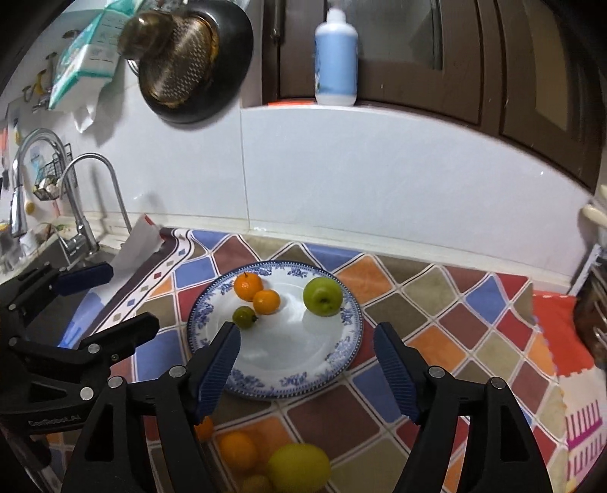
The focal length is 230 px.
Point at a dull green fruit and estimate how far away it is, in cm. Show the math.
Position in the image: (243, 315)
Endpoints: (236, 309), (253, 325)
Size in pixels = sqrt((253 - 236)^2 + (325 - 309)^2) = 23 px
Actual size: about 2.8 cm
Depth = focal length * actual size / size in pixels = 230 * 2.8 / 23 = 28.0 cm
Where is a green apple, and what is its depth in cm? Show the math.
Position in the image: (323, 297)
Endpoints: (303, 296), (342, 296)
Size in pixels = 342 - 303 = 39 px
Actual size: about 4.8 cm
Depth = focal length * actual size / size in pixels = 230 * 4.8 / 39 = 28.3 cm
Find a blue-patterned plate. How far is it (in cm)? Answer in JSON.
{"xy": [294, 351], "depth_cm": 24.9}
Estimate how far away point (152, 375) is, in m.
0.205
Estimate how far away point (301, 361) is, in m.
0.237
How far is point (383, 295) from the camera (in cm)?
32.8
